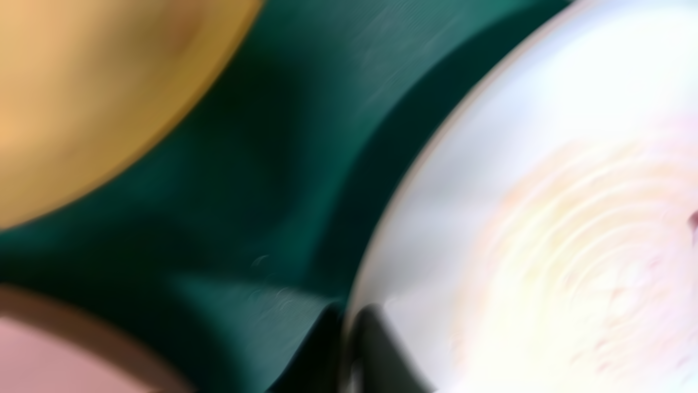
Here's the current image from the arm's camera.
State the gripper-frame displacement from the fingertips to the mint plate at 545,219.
Right: 0.060m / up: 0.019m / forward: 0.022m.
